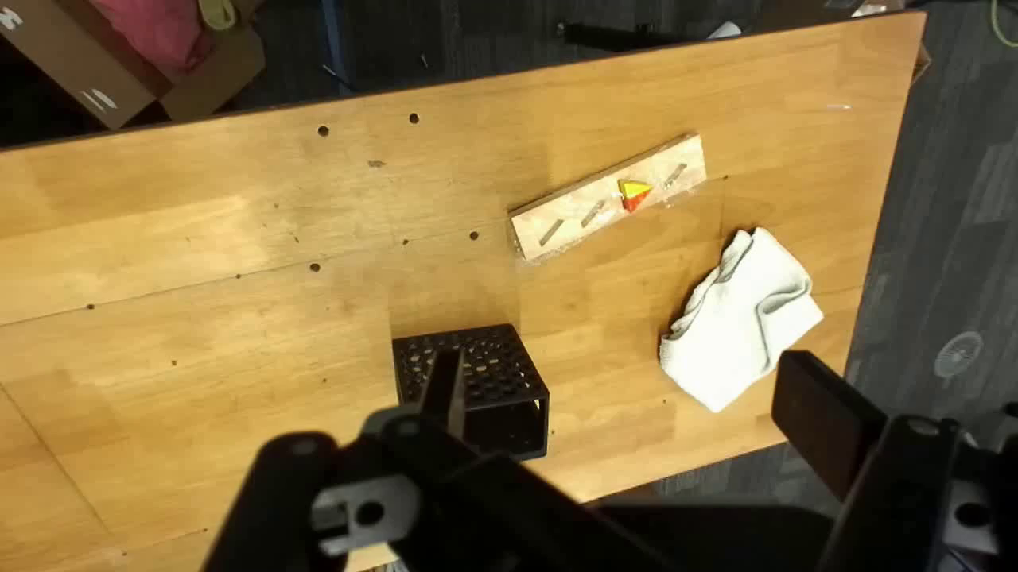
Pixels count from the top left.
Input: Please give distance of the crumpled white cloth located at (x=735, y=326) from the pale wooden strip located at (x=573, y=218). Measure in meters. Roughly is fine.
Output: 0.29
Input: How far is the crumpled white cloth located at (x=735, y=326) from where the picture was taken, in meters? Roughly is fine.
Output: 0.74
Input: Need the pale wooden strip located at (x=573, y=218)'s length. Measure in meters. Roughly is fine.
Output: 0.22
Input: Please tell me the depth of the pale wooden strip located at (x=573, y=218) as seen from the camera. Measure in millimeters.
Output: 599
